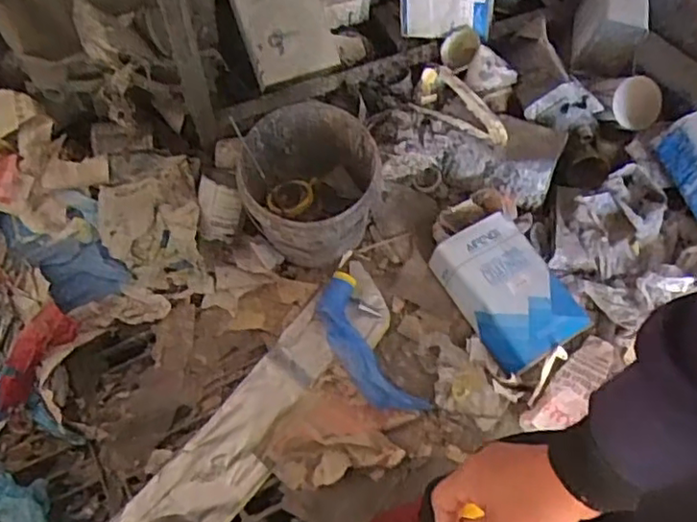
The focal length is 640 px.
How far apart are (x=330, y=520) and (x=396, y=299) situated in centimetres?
45.0

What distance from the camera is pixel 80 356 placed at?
50.02 inches

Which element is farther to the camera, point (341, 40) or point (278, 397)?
point (341, 40)

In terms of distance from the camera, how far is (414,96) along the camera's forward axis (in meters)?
1.39

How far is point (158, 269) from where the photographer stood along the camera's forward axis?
4.413ft

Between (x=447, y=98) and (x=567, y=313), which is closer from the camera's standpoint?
(x=567, y=313)

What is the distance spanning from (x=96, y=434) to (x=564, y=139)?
3.536ft

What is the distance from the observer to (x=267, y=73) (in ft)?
4.41

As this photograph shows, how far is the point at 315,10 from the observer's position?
1.39 metres

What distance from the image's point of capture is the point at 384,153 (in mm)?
1322

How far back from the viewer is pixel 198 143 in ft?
4.78

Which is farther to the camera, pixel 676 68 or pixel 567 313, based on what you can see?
pixel 676 68

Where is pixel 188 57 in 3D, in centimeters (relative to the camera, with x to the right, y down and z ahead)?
(-29.0, -37.0, 116.8)

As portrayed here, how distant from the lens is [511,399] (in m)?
1.19

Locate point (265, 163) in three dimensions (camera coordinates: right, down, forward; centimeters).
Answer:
(-17.1, -20.1, 132.9)

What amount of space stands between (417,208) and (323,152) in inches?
9.40

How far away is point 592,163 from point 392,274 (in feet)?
1.61

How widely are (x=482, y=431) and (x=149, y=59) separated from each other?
95.4cm

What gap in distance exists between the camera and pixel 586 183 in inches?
55.02

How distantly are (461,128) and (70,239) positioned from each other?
84.9 cm

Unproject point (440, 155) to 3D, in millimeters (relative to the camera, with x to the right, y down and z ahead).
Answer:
(190, -218, 1333)
